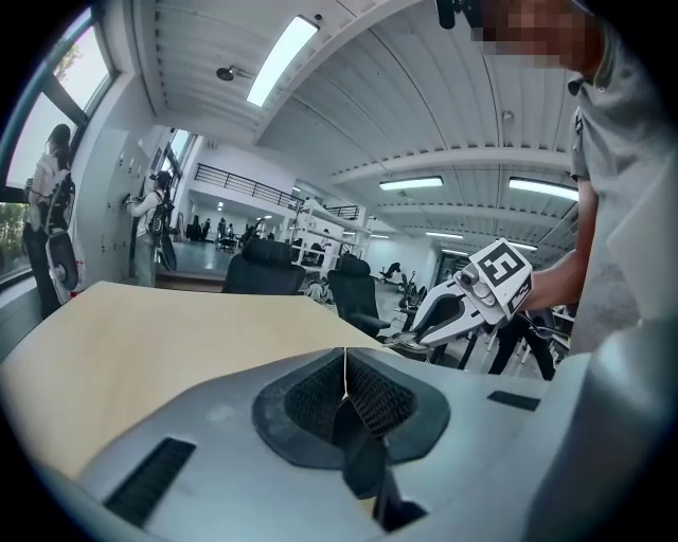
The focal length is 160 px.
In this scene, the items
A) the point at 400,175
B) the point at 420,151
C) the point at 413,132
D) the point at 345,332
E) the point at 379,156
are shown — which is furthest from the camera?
the point at 400,175

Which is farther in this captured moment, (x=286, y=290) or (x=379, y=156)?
(x=379, y=156)

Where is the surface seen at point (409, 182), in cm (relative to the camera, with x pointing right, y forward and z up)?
(112.5, 239.6, 149.1)

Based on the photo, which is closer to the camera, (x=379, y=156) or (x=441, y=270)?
(x=379, y=156)

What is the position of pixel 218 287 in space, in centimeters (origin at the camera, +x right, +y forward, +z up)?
(-200.5, 219.9, -27.6)

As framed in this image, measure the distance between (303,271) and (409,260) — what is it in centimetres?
415.7

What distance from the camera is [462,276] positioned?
0.697 ft

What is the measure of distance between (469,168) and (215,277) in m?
4.469

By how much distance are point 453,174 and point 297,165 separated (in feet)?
10.049

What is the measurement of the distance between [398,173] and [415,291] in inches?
89.66

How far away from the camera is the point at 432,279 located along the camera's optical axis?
4.512 metres

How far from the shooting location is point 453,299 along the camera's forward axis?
22.6 centimetres

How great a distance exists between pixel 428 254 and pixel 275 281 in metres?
4.387

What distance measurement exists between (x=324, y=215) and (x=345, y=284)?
2.505 m

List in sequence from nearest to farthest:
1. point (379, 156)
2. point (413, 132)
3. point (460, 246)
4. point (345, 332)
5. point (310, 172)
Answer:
point (345, 332) → point (413, 132) → point (379, 156) → point (310, 172) → point (460, 246)

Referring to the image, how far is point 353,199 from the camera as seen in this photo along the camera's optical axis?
3.990 metres

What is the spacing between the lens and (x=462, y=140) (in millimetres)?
1439

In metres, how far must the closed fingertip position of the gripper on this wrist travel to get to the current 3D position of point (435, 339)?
0.168

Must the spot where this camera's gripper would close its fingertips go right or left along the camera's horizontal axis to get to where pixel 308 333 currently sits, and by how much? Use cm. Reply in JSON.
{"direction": "left", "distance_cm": 12.1}

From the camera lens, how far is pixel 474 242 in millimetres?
4040

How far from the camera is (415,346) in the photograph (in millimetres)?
219

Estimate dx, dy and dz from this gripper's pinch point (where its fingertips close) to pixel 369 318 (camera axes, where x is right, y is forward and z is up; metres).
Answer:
(0.130, 0.703, -0.198)

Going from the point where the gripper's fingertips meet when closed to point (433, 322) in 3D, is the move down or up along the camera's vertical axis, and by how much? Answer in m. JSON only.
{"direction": "down", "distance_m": 0.037}

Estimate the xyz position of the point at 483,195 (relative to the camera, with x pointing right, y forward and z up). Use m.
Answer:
(2.776, 2.377, 1.487)

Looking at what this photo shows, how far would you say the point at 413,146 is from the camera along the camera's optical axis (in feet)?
6.290

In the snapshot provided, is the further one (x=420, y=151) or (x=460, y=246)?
(x=460, y=246)

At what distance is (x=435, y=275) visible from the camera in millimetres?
4601
